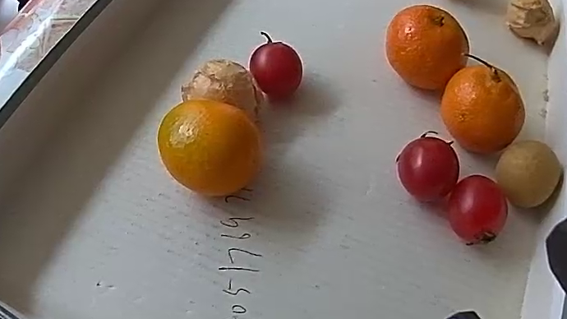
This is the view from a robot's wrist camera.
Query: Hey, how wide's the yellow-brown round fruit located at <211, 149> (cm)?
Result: Around 3.6 cm, I'd say.
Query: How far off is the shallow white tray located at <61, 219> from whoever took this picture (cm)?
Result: The depth is 18.8 cm.
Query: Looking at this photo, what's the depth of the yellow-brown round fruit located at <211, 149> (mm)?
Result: Estimated at 167 mm.
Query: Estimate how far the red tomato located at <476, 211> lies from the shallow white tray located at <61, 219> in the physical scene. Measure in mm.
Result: Roughly 153 mm in a straight line.
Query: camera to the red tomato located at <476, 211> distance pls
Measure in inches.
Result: It's roughly 6.3 in from the lens.
